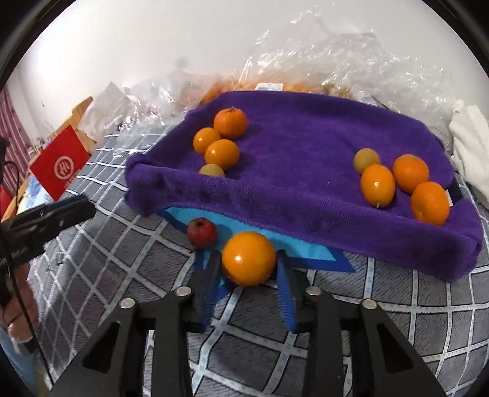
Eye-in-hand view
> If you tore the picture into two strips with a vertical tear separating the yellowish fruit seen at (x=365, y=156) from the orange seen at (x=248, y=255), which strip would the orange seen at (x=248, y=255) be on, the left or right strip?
left
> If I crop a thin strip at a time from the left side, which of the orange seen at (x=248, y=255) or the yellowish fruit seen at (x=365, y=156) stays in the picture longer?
the yellowish fruit
